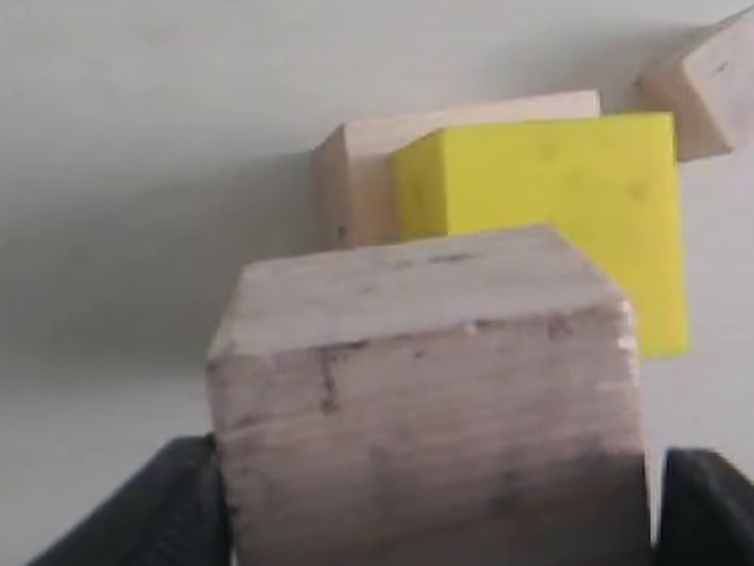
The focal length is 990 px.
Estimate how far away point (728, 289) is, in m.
0.40
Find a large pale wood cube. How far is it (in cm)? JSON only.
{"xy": [428, 422], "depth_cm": 10.7}
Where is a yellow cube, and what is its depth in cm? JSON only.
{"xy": [598, 179], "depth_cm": 24.3}
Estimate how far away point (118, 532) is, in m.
0.09
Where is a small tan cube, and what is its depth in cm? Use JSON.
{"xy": [734, 82], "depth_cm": 35.9}
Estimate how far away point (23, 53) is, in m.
0.34
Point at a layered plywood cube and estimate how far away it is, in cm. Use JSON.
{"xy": [351, 163], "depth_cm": 28.6}
